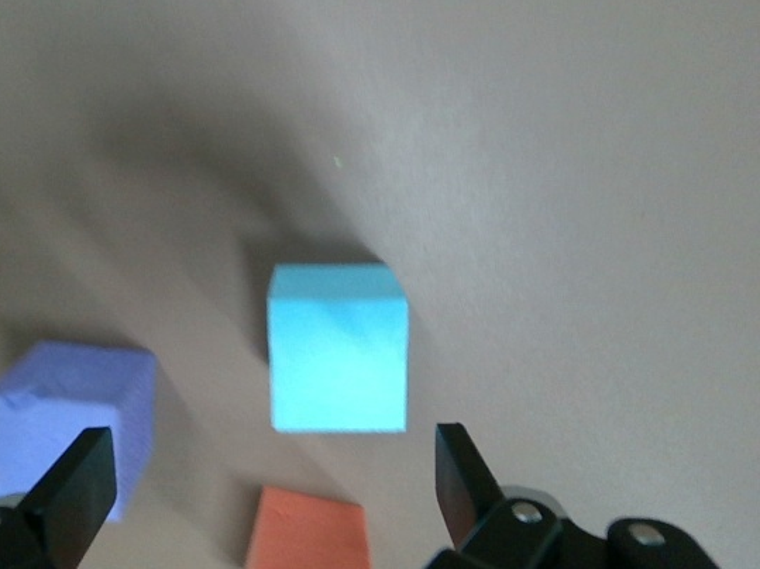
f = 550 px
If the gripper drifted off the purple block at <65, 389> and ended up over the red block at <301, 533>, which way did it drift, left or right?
right

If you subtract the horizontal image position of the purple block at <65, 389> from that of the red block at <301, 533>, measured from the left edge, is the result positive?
yes

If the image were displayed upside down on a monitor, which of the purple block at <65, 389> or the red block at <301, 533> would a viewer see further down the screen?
the purple block

